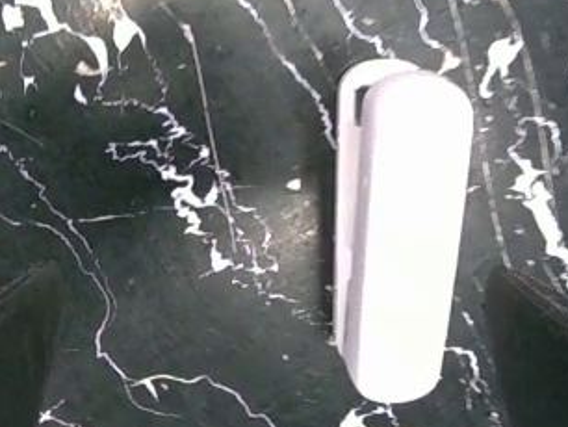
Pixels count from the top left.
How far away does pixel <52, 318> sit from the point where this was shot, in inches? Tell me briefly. 5.7 in, roughly.
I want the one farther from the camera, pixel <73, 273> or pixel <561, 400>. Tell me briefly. That's pixel <73, 273>.
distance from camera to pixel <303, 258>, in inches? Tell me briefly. Around 10.0 in.
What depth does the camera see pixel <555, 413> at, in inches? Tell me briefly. Estimated at 4.5 in.
